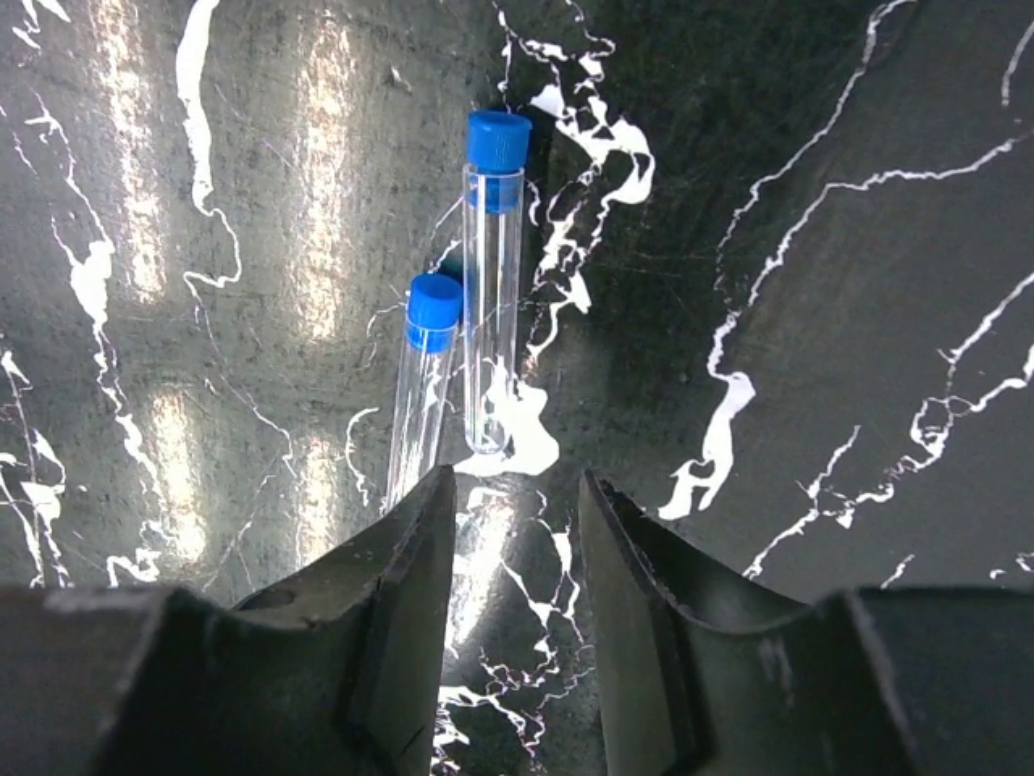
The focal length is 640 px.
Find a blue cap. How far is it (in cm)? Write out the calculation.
Location: (437, 295)
Opposite edges: (426, 351), (439, 275)
Apparent size = √((439 - 426)² + (351 - 275)²) = 77 px
True size ≈ 1.9 cm
Depth = focal length · true size / apparent size = 640 · 1.9 / 77 = 15.8 cm
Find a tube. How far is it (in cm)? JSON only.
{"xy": [496, 136], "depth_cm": 12.4}
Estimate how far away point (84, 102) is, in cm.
14.8
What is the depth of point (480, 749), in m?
0.28
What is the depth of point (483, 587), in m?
0.22
